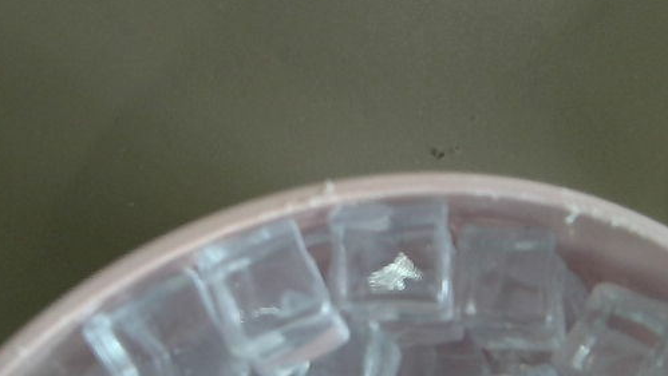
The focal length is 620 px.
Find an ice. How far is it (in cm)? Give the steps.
Position in the image: (280, 323)
Opposite edges: (219, 322), (320, 274)
Size in pixels = sqrt((320 - 219)**2 + (322 - 274)**2) = 112 px
True size ~ 2.1 cm
Distance = focal length * true size / size in pixels = 620 * 2.1 / 112 = 11.6 cm
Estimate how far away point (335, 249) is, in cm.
11.9
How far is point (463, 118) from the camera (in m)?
0.206
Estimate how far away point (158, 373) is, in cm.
11.7
